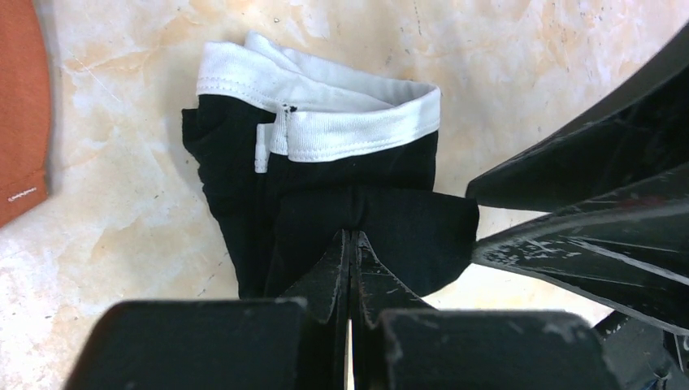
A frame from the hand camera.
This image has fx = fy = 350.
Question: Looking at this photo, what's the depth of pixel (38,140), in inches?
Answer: Depth: 4.8 in.

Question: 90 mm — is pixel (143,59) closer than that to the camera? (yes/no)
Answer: No

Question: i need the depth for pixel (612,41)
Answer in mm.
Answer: Somewhere near 260 mm.

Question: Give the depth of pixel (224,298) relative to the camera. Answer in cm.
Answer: 15.8 cm, roughly.

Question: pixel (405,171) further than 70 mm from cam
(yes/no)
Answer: Yes

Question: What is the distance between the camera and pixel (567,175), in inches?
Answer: About 6.0 in.

